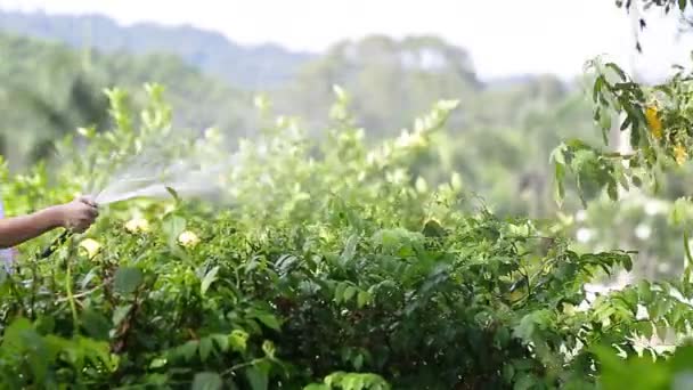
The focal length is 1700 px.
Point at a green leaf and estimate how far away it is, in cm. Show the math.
Location: (559, 184)
Opposite edges: (559, 204), (560, 163)
Size in pixels = √((560 − 559)² + (204 − 163)²) = 41 px
Actual size ≈ 9.5 cm
Depth = focal length × actual size ÷ size in pixels = 1700 × 9.5 ÷ 41 = 393.9 cm
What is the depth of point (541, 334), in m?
3.477
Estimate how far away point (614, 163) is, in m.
4.032
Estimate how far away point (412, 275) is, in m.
3.553
